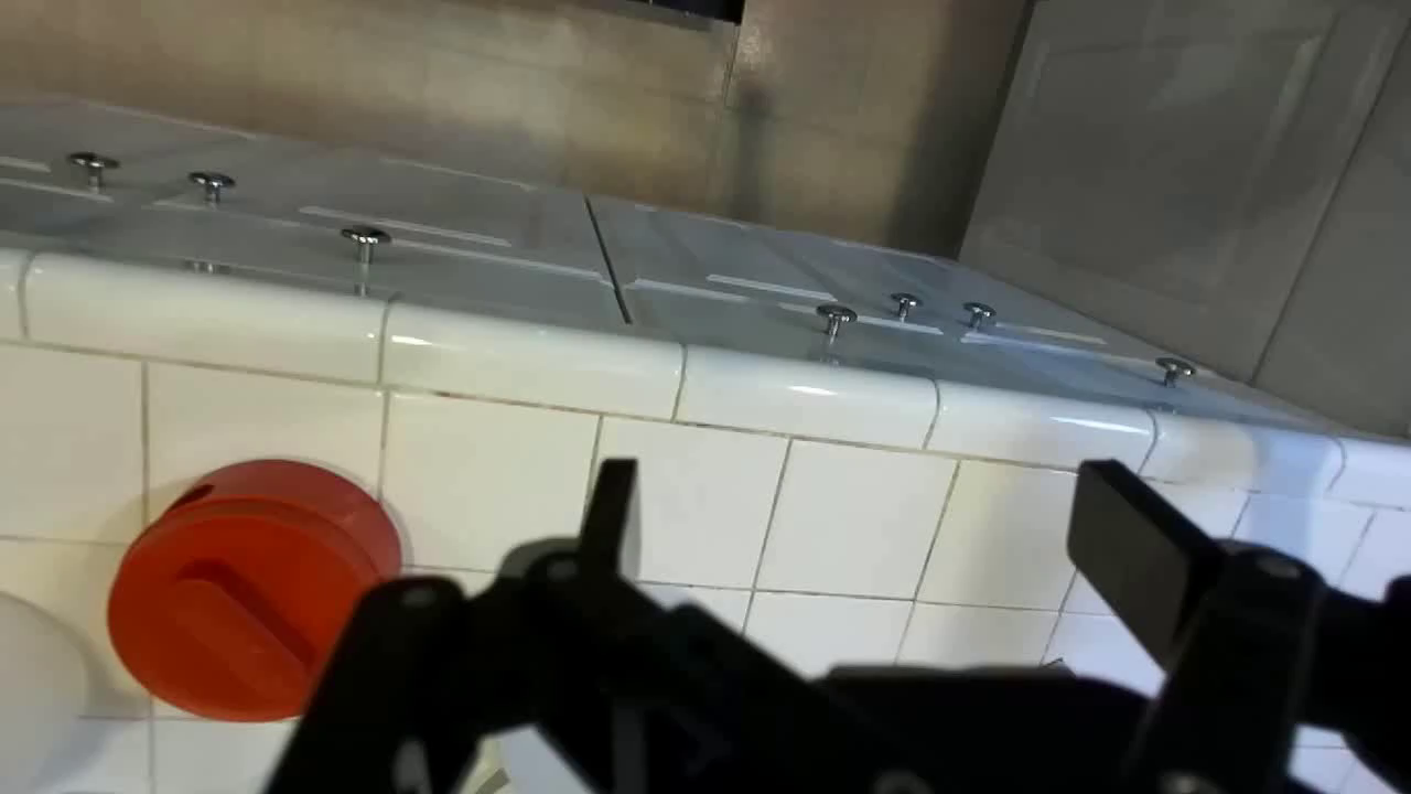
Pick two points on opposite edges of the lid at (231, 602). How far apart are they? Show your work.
True size ≈ 11.5 cm
Opposite edges: (170, 702), (291, 505)
Size in pixels = √((291 − 170)² + (702 − 505)²) = 231 px
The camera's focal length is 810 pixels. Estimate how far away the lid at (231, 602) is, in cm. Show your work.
Distance = focal length × true size / size in pixels = 810 × 11.5 / 231 = 40.3 cm
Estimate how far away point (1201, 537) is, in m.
0.128
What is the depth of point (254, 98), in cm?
118.3
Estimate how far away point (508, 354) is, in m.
0.421
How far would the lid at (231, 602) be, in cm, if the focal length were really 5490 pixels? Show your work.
Distance = focal length × true size / size in pixels = 5490 × 11.5 / 231 = 273.3 cm
